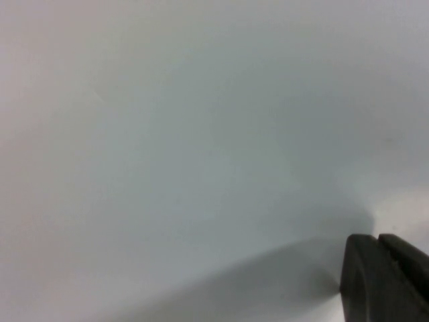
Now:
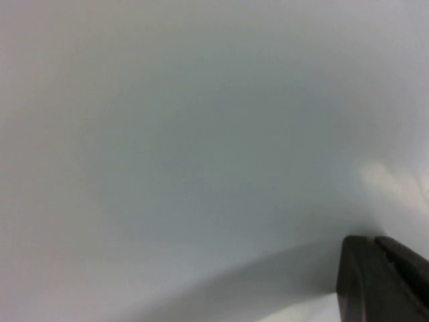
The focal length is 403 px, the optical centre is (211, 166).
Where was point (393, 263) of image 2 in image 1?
on the gripper
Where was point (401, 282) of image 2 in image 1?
on the gripper
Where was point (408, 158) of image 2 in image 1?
out of view
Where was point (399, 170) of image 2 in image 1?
out of view
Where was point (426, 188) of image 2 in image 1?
out of view
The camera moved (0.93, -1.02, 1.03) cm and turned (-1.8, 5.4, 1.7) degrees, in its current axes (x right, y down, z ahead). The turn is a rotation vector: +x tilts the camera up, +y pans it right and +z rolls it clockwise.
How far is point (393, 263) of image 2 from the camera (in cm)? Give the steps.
Match in image 1: it moves with the camera, so can't triangulate
Estimated depth ≈ 9.5 cm
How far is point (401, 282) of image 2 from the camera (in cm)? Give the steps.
Match in image 1: it moves with the camera, so can't triangulate
Estimated depth ≈ 8.5 cm
